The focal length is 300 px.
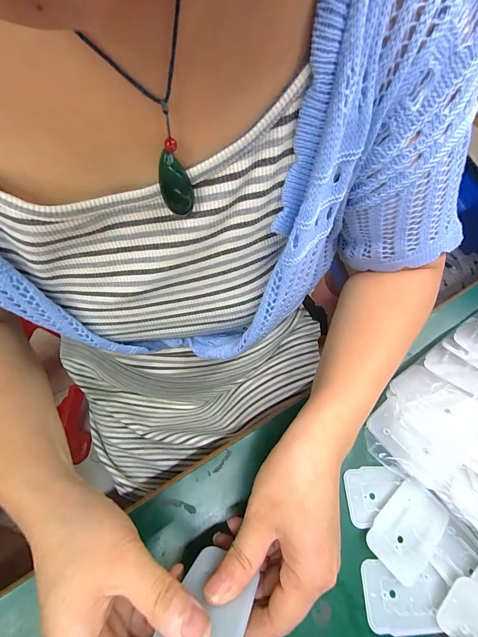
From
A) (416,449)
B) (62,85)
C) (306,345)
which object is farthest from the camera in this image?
(306,345)

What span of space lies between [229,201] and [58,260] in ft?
0.35

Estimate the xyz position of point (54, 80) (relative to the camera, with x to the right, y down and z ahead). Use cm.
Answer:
(-7.2, -9.3, 11.6)

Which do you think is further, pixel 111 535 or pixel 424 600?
pixel 424 600

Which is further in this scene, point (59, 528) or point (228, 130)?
point (59, 528)

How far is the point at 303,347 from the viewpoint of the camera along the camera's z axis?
1.450 feet

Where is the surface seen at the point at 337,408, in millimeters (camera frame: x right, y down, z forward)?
(65, 60, 197)

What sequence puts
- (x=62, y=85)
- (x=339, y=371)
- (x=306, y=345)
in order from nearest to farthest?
(x=62, y=85), (x=339, y=371), (x=306, y=345)

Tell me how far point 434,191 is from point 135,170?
7.41 inches

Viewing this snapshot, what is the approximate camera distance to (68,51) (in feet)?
0.37

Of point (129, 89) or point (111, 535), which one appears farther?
point (111, 535)

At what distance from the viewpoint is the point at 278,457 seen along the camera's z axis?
0.19 metres

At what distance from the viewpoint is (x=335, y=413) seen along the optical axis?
0.20 metres

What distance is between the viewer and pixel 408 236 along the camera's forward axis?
0.22m

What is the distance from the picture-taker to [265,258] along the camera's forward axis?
207mm

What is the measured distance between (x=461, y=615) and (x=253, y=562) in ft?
0.58

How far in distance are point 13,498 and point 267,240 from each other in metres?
0.22

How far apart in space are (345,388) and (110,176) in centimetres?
19.1

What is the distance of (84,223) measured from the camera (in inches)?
6.23

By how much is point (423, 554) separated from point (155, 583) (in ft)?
0.69

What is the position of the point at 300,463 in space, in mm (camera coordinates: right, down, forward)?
(37, 87, 178)

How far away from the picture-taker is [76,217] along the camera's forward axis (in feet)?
0.50

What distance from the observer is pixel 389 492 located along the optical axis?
25.7 centimetres
